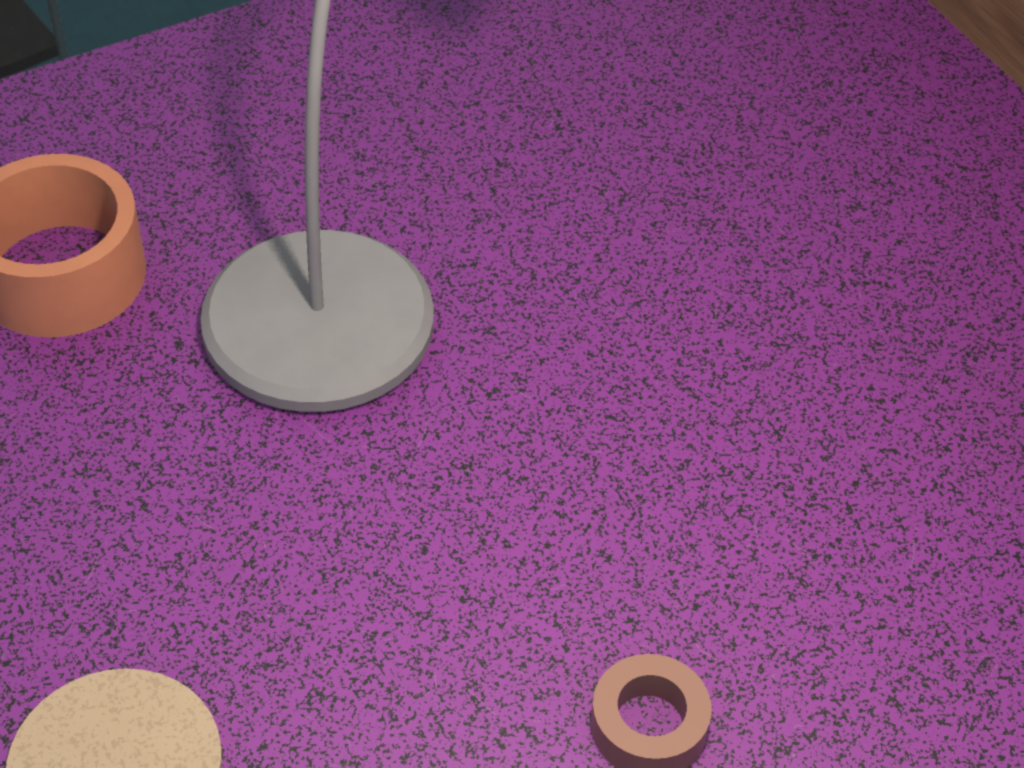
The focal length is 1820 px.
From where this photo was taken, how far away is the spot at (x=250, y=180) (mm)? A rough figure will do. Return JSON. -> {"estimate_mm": 1078}
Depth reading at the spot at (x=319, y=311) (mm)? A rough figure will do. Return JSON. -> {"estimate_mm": 988}
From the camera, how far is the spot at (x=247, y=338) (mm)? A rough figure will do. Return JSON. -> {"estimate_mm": 975}
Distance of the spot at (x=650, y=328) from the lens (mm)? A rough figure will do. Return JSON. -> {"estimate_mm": 1011}
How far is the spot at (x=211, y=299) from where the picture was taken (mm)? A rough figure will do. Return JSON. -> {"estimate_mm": 992}
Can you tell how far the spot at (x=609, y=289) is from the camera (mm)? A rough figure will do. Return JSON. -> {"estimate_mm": 1029}
